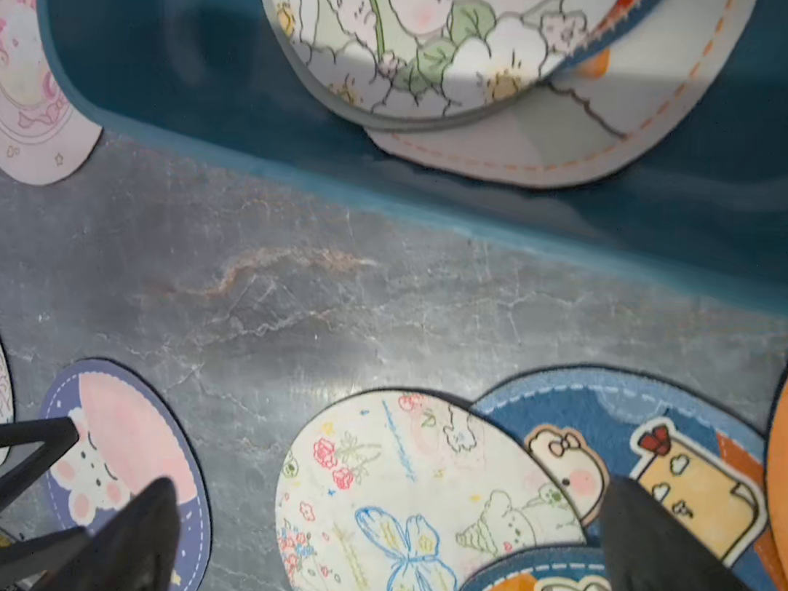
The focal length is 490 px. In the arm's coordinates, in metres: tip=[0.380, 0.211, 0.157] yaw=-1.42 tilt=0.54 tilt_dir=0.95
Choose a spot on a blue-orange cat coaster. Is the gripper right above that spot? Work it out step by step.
Blue-orange cat coaster: pixel (605, 423)
Where the gripper would land: (508, 325)
Error right in the picture ~ 0.042 m
Error up in the picture ~ -0.037 m
Picture right, in the arm's axes = (cos(yaw), sin(yaw)) = (cos(-1.42), sin(-1.42)) = (0.150, -0.989)
Picture up, in the arm's axes = (-sin(yaw), cos(yaw)) = (0.989, 0.150)
Move = error right * picture right + error up * picture up = 0.042 * (0.150, -0.989) + (-0.037) * (0.989, 0.150) = (-0.030, -0.047) m
Goal = tip + move = (0.380, 0.211) + (-0.030, -0.047) = (0.350, 0.164) m
Length of the move = sqrt((-0.030)**2 + (-0.047)**2) = 0.056 m
Lined up (within 0.02 m)? 0.056 >= 0.02, so no
